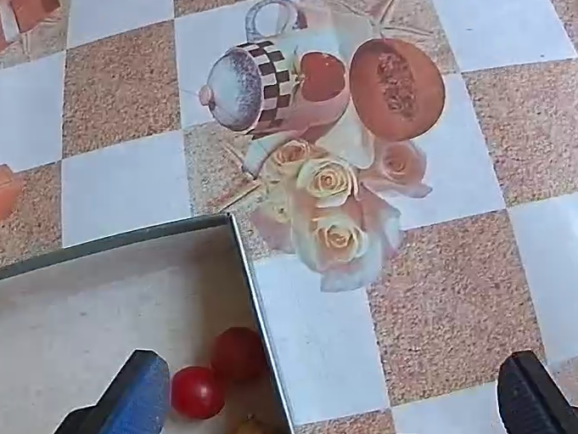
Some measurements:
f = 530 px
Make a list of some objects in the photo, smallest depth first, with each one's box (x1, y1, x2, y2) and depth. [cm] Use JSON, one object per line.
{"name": "red cherry tomato", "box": [171, 366, 225, 420], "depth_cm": 17.1}
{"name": "red cherry tomato", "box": [210, 327, 268, 382], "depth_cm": 17.6}

